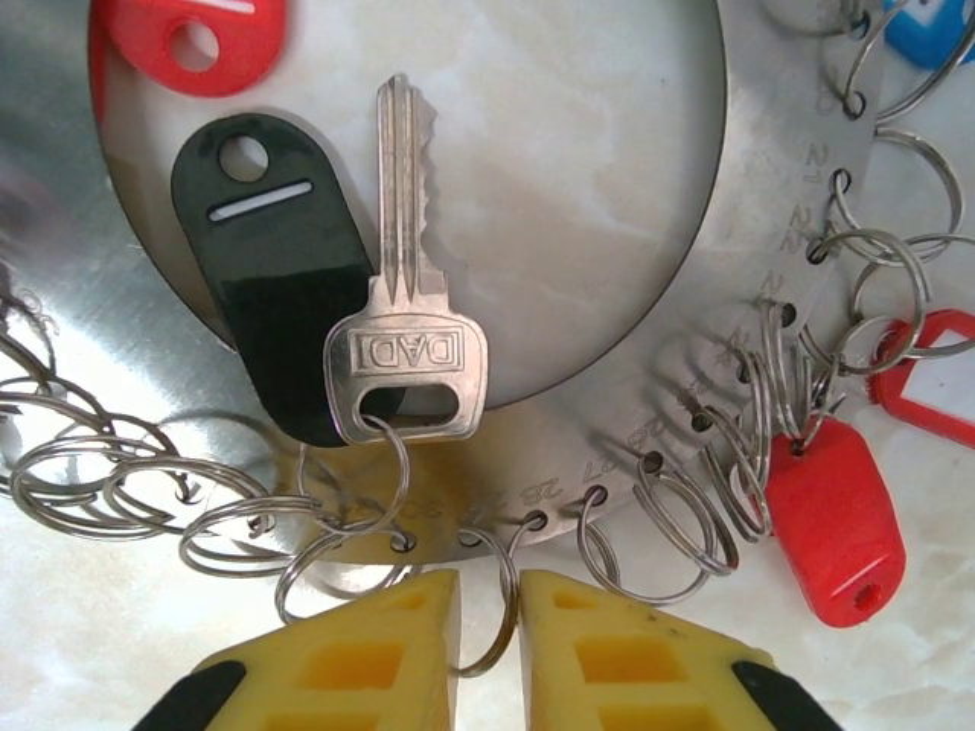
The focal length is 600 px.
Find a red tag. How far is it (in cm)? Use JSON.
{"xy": [831, 506], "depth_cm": 10.7}
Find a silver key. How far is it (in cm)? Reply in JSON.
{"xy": [404, 341], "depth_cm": 8.9}
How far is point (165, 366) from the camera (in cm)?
9.0
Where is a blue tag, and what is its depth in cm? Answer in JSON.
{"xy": [925, 31], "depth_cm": 9.6}
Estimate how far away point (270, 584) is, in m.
0.10
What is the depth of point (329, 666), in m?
0.07
